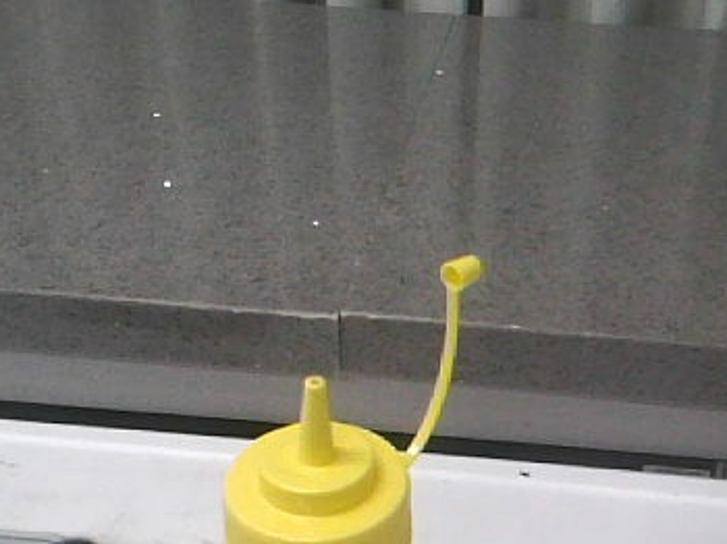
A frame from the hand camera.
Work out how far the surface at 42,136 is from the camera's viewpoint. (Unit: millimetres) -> 795 mm
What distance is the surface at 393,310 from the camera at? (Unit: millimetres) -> 563 mm
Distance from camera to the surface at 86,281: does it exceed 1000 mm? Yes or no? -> No
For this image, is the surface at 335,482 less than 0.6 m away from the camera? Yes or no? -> Yes
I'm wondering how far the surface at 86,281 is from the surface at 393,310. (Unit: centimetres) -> 17.6 cm
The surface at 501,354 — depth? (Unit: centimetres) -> 55.3 cm
